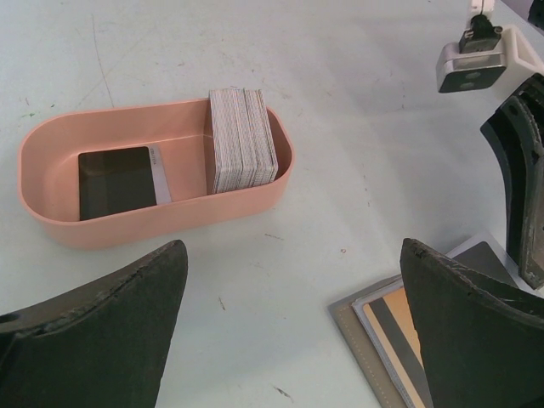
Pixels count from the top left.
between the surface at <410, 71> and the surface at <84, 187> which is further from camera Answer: That would be the surface at <410, 71>.
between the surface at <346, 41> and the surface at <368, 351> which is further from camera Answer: That would be the surface at <346, 41>.
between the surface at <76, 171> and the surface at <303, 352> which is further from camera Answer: That would be the surface at <76, 171>.
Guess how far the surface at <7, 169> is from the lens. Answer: Somewhere near 297 mm.
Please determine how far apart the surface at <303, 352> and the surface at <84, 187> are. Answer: Just about 205 mm.
